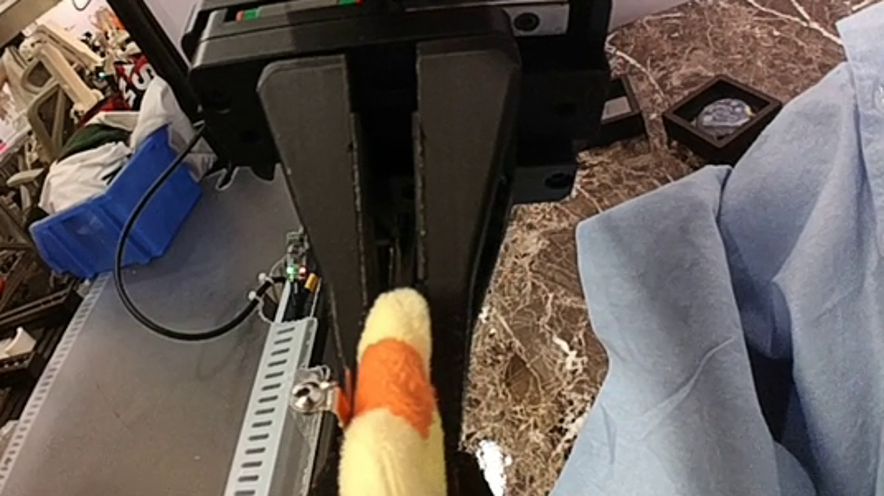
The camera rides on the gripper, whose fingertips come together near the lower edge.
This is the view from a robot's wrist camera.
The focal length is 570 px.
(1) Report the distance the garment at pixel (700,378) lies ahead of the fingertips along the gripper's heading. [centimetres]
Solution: 7.4 centimetres.
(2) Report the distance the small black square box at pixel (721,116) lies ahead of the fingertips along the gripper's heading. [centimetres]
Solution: 29.7 centimetres.
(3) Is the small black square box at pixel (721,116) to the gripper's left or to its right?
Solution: Right.
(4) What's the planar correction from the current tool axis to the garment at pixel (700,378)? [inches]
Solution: 4.4 inches right, 2.2 inches down.
